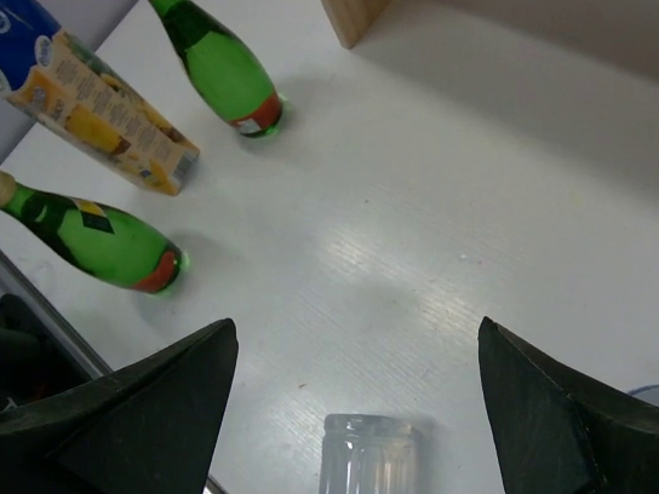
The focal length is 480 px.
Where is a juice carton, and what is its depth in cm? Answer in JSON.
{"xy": [32, 62], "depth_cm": 36.6}
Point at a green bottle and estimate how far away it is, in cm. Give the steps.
Pixel: (104, 241)
Edge pixels: (61, 256), (87, 201)
Span in pixels = √((87 − 61)² + (256 − 201)²) = 61 px
Physical span ≈ 5.1 cm
Depth = focal length × physical span ÷ span in pixels = 480 × 5.1 ÷ 61 = 40.1 cm
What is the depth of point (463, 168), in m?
0.439
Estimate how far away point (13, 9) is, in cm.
34.8
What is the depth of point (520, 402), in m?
0.105
